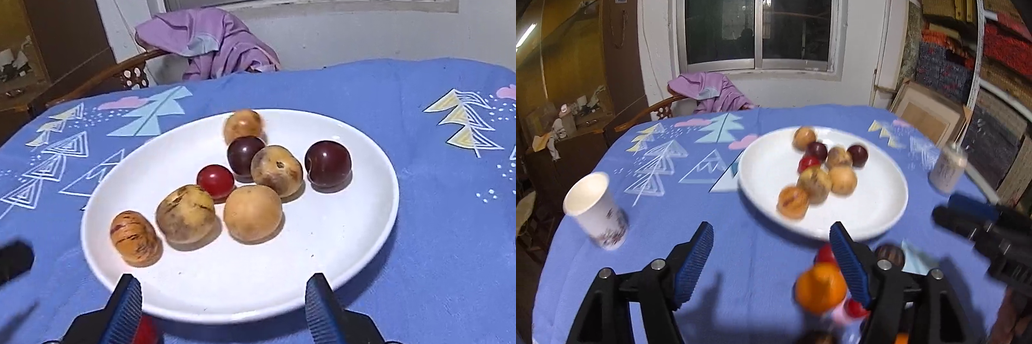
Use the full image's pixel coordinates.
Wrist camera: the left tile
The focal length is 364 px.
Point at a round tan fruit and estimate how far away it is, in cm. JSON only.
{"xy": [252, 212], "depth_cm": 26.1}
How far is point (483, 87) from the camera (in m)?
0.383
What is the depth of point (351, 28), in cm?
116.4
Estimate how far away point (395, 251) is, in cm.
24.4
